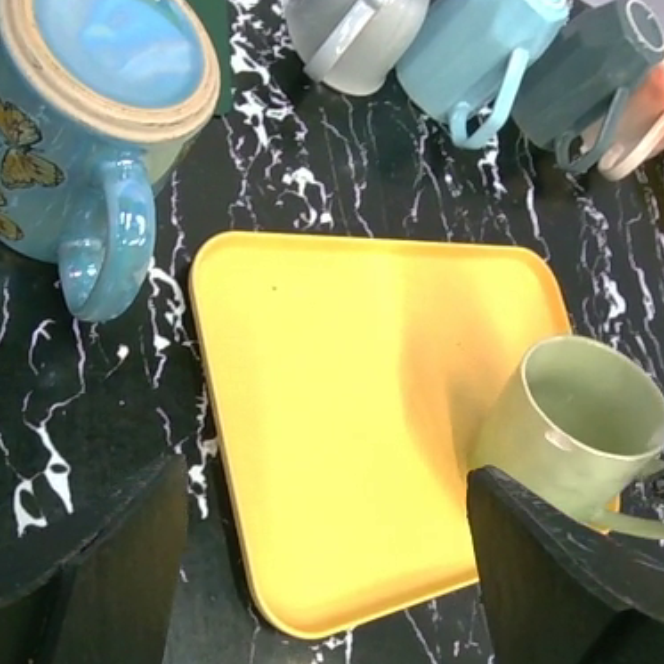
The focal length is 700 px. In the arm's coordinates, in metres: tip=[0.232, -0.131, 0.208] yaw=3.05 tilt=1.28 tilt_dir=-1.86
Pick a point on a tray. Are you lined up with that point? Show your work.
Tray: at (360, 356)
Going straight down, the gripper lands at: (84, 562)
Offset right in the image ~ 0.145 m
Offset up in the image ~ 0.133 m
Image right, in the arm's axes = (cos(yaw), sin(yaw)) = (cos(3.05), sin(3.05)) = (-0.996, 0.091)
Image up, in the arm's axes = (-sin(yaw), cos(yaw)) = (-0.091, -0.996)
Move = offset right * image right + offset up * image up = 0.145 * (-0.996, 0.091) + 0.133 * (-0.091, -0.996) = (-0.157, -0.119) m
Target = tip + move = (0.232, -0.131) + (-0.157, -0.119) = (0.075, -0.250) m
Length of the move = sqrt((-0.157)**2 + (-0.119)**2) = 0.197 m
Lined up (within 0.02 m)? 0.197 >= 0.02, so no
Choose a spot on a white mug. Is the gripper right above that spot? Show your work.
White mug: at (356, 16)
Going straight down, the gripper lands at: (84, 562)
Offset right in the image ~ 0.102 m
Offset up in the image ~ 0.328 m
Image right, in the arm's axes = (cos(yaw), sin(yaw)) = (cos(3.05), sin(3.05)) = (-0.996, 0.091)
Image up, in the arm's axes = (-sin(yaw), cos(yaw)) = (-0.091, -0.996)
Move = offset right * image right + offset up * image up = 0.102 * (-0.996, 0.091) + 0.328 * (-0.091, -0.996) = (-0.131, -0.317) m
Target = tip + move = (0.232, -0.131) + (-0.131, -0.317) = (0.101, -0.448) m
Length of the move = sqrt((-0.131)**2 + (-0.317)**2) = 0.343 m
Lined up (within 0.02 m)? 0.343 >= 0.02, so no
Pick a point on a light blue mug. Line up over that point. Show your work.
Light blue mug: at (490, 25)
Going straight down, the gripper lands at: (84, 562)
Offset right in the image ~ 0.195 m
Offset up in the image ~ 0.358 m
Image right, in the arm's axes = (cos(yaw), sin(yaw)) = (cos(3.05), sin(3.05)) = (-0.996, 0.091)
Image up, in the arm's axes = (-sin(yaw), cos(yaw)) = (-0.091, -0.996)
Move = offset right * image right + offset up * image up = 0.195 * (-0.996, 0.091) + 0.358 * (-0.091, -0.996) = (-0.227, -0.339) m
Target = tip + move = (0.232, -0.131) + (-0.227, -0.339) = (0.005, -0.470) m
Length of the move = sqrt((-0.227)**2 + (-0.339)**2) = 0.408 m
Lined up already (within 0.02 m)? 0.408 >= 0.02, so no
